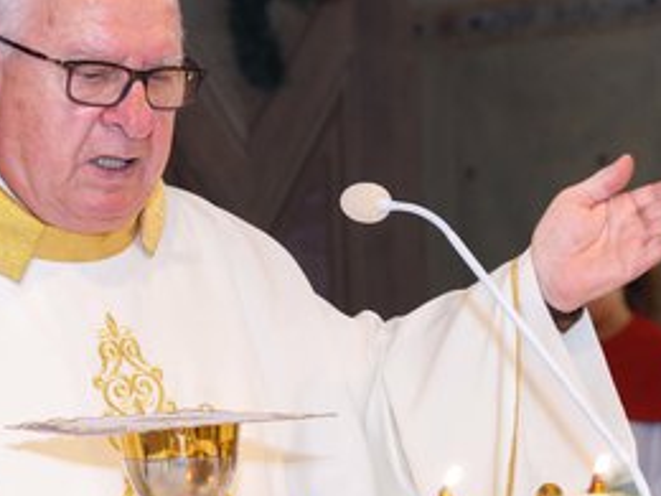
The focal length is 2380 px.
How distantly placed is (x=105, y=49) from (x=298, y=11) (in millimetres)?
7652

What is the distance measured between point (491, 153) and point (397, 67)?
0.61m

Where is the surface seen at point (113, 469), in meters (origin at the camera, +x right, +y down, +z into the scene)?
(-0.30, 0.30, 3.26)

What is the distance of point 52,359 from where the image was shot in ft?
11.1

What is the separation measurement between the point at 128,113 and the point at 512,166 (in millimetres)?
7998

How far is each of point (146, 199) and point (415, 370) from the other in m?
0.47

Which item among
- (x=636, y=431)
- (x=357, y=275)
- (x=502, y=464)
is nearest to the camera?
(x=502, y=464)

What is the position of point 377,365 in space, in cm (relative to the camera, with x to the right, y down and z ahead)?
(7, 17, 352)

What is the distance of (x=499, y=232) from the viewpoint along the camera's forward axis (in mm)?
11318

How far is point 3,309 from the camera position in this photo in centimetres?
339

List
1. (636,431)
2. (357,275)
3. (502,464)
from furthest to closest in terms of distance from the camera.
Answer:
(357,275)
(636,431)
(502,464)

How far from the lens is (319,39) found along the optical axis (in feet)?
36.3

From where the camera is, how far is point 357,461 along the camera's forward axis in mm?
3480

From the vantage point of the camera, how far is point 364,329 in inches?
142

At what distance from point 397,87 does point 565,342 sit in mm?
8262

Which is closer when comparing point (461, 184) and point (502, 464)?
point (502, 464)

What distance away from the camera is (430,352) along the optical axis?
3379mm

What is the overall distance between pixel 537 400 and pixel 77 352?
0.67m

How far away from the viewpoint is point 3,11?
3436mm

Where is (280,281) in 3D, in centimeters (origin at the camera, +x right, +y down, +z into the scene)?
(-8, 5, 371)

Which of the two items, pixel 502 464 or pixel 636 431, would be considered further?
pixel 636 431

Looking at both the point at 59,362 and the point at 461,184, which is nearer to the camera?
the point at 59,362

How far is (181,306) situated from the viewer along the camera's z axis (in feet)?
11.7
